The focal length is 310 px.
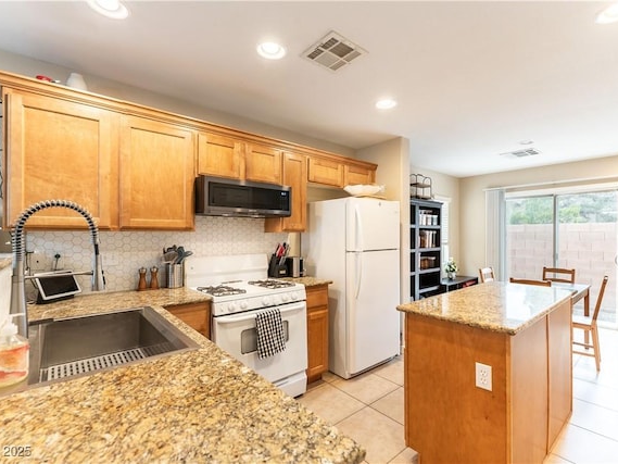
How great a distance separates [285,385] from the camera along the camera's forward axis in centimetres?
250

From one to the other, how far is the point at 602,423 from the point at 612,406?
340 millimetres

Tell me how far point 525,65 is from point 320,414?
2.90m

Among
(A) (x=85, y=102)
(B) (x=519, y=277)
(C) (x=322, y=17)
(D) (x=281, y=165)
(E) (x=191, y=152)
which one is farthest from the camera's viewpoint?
(B) (x=519, y=277)

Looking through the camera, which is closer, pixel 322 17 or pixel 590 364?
pixel 322 17

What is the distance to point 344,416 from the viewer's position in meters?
2.35

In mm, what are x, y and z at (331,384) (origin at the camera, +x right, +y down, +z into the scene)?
(213, 1406, 2853)

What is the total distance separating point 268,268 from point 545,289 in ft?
7.92

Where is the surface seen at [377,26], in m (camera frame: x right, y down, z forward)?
(0.38, -1.13, 1.69)

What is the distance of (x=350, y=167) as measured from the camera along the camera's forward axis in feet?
11.5

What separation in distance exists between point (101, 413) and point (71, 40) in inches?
83.7

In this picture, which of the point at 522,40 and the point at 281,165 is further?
the point at 281,165

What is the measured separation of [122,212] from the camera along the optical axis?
2.10m

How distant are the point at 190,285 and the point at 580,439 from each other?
3063mm

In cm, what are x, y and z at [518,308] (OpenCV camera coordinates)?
(124, 45, 179)

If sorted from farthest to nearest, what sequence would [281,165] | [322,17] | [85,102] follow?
[281,165] > [85,102] > [322,17]

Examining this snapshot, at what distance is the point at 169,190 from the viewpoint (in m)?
2.29

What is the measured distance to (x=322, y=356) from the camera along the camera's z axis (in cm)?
287

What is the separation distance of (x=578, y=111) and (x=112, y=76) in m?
3.92

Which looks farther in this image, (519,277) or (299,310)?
(519,277)

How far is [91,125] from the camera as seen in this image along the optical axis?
78.7 inches

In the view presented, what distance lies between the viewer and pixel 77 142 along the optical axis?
76.9 inches

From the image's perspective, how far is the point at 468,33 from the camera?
1719mm
